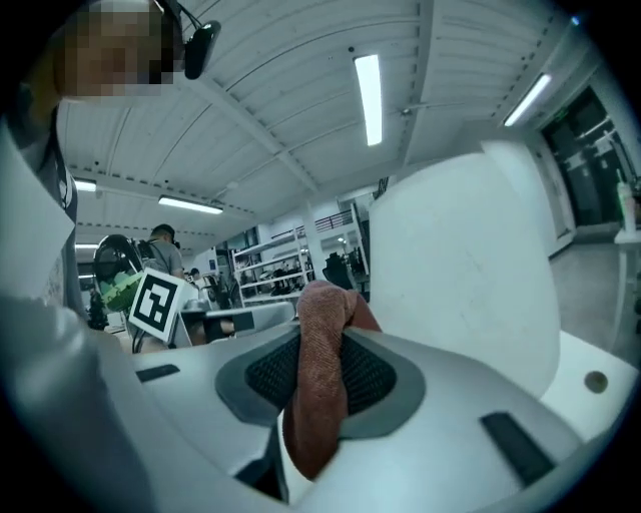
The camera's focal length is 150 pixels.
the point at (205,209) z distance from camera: 2.24 m.
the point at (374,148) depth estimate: 2.32 m.
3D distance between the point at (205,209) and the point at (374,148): 3.17 m.
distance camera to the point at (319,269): 3.22 m.
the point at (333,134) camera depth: 1.88 m.
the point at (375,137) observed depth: 1.56 m.
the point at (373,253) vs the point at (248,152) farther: The point at (248,152).
